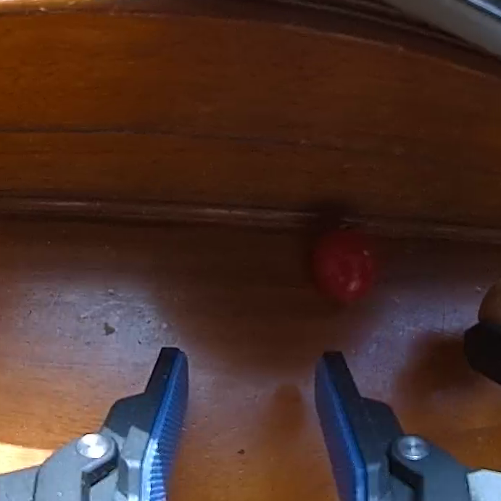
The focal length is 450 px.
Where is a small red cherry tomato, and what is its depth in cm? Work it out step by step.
Location: (344, 258)
Edges: (343, 230), (343, 302)
Apparent size = 302 − 230 = 72 px
Actual size ≈ 2.5 cm
Distance = focal length × actual size / apparent size = 450 × 2.5 / 72 = 15.6 cm
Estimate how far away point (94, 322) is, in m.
0.139
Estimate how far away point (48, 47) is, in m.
0.094
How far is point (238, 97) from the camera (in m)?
0.114
